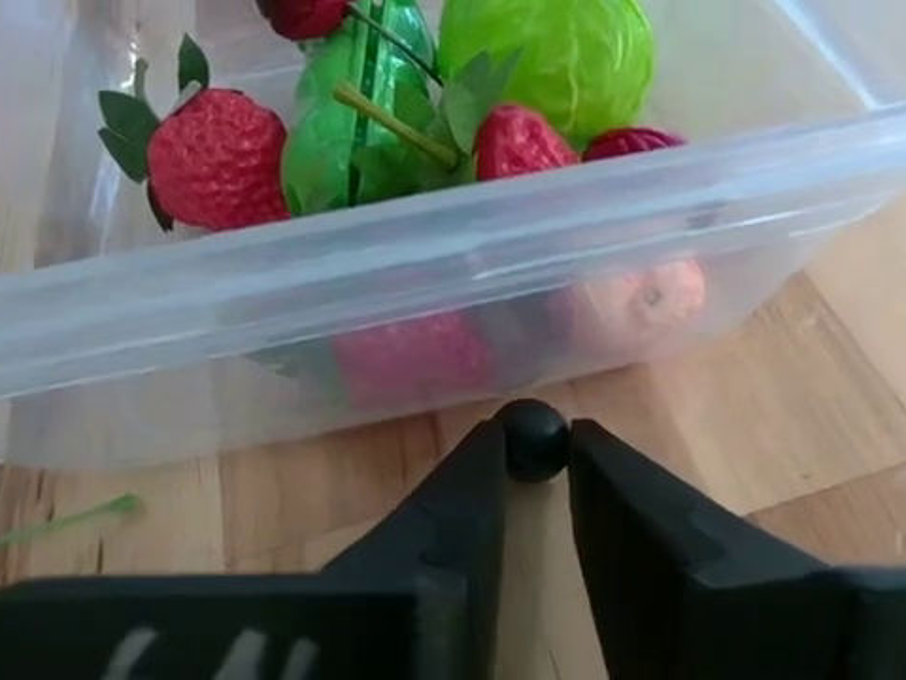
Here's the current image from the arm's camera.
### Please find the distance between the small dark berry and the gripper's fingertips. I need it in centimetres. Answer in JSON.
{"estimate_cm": 0.3}

